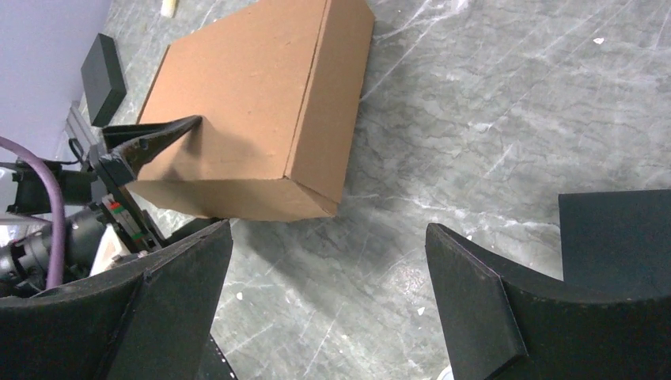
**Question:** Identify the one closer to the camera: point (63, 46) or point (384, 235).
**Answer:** point (384, 235)

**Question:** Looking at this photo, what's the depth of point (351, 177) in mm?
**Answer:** 315

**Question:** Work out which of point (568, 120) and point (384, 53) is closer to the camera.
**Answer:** point (568, 120)

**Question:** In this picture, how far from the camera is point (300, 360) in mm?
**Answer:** 331

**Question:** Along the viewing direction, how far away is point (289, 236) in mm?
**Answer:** 354

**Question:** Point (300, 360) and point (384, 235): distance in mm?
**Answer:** 153

